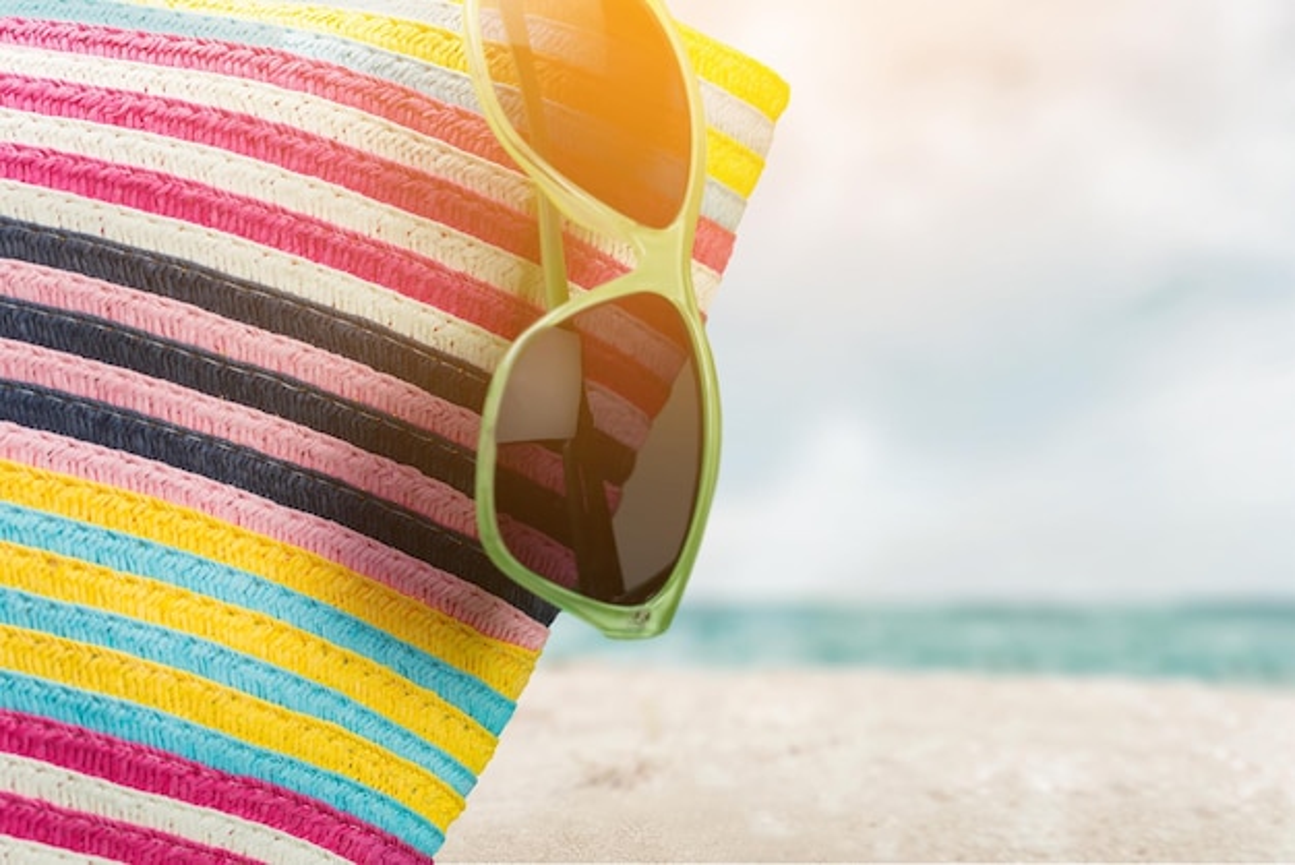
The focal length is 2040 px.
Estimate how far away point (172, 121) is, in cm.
39.8
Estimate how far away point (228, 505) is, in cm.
38.7
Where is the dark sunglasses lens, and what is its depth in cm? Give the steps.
Position in the image: (603, 452)
Opposite edges: (590, 597), (619, 303)
Size in the image = sqrt((619 - 590)^2 + (597 - 303)^2) = 295 px
True size ≈ 5.5 cm
Distance = focal length * true size / size in the image = 2040 * 5.5 / 295 = 38.0 cm
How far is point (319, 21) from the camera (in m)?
0.403
